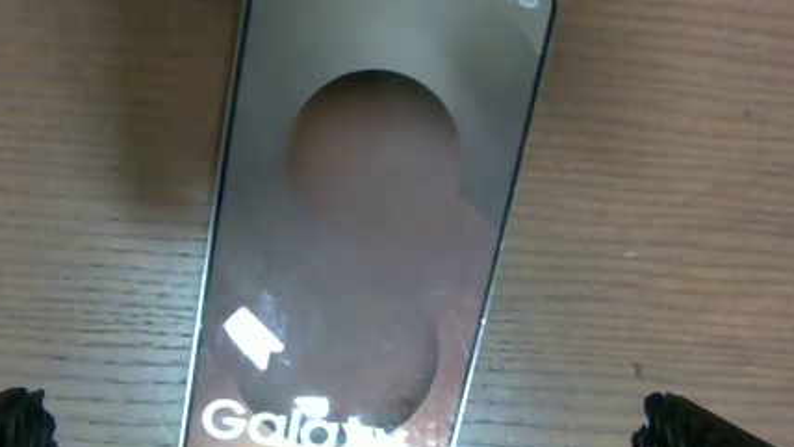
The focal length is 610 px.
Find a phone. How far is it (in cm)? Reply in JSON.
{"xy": [396, 39], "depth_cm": 14.9}
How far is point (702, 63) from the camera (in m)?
0.168
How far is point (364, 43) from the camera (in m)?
0.149
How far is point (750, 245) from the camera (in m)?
0.181
